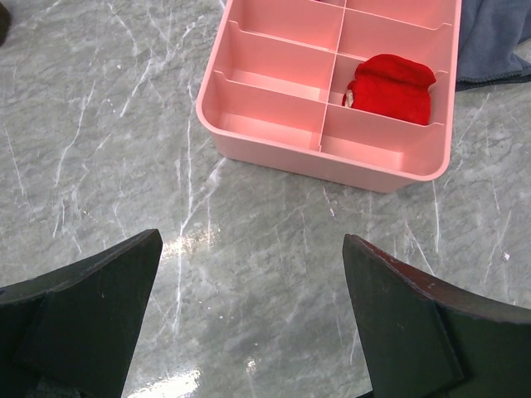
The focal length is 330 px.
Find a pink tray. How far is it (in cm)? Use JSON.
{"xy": [286, 55], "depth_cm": 35.0}
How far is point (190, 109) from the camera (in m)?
0.380
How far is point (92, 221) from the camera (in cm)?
34.2
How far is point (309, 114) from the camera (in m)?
0.341
